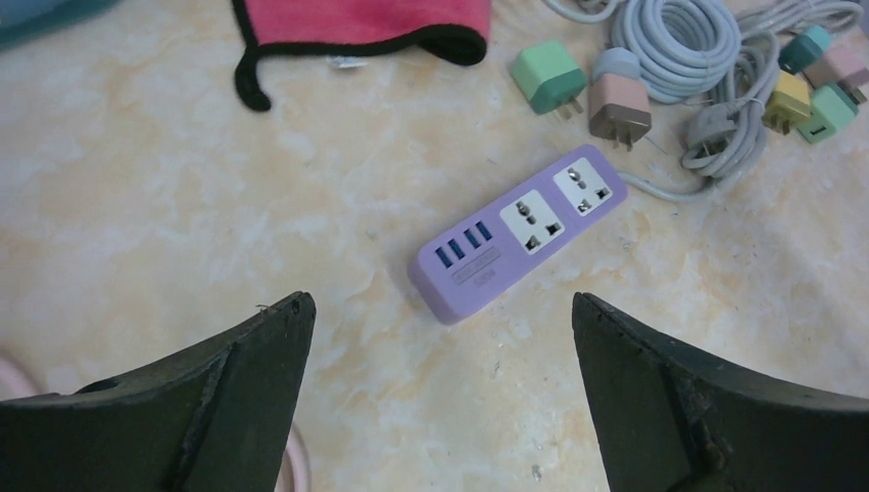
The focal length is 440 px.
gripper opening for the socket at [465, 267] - 48 millimetres.
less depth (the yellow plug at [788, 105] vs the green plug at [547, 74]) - The green plug.
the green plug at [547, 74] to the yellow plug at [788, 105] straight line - 232 millimetres.
